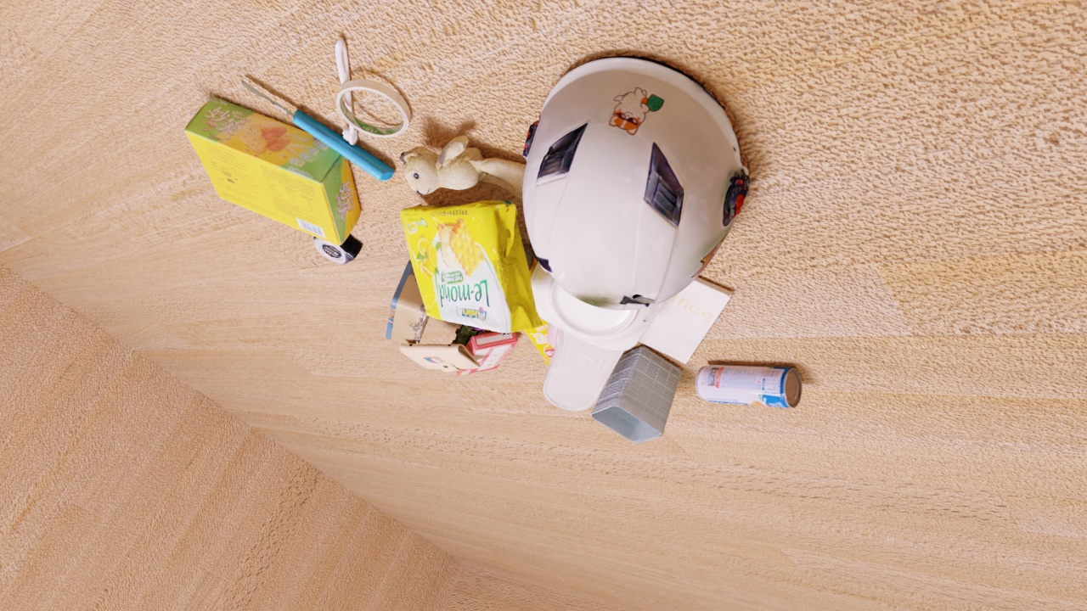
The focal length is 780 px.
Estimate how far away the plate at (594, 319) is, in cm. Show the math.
Edges: (530, 277), (653, 317)
Actual size ≈ 16.0 cm
Size in the image = √((653 - 530)² + (317 - 277)²) = 129 px
Depth = focal length × actual size / size in the image = 780 × 16.0 / 129 = 96.7 cm
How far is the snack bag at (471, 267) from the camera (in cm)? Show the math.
Edges: (469, 203), (499, 332)
Actual size ≈ 16.7 cm
Size in the image = √((499 - 469)² + (332 - 203)²) = 132 px
Depth = focal length × actual size / size in the image = 780 × 16.7 / 132 = 98.7 cm
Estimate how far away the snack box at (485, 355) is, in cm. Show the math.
Edges: (458, 373), (517, 334)
Actual size ≈ 12.1 cm
Size in the image = √((517 - 458)² + (373 - 334)²) = 71 px
Depth = focal length × actual size / size in the image = 780 × 12.1 / 71 = 132.9 cm
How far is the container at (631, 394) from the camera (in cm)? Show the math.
Edges: (663, 356), (619, 434)
Actual size ≈ 13.3 cm
Size in the image = √((663 - 619)² + (434 - 356)²) = 90 px
Depth = focal length × actual size / size in the image = 780 × 13.3 / 90 = 115.3 cm
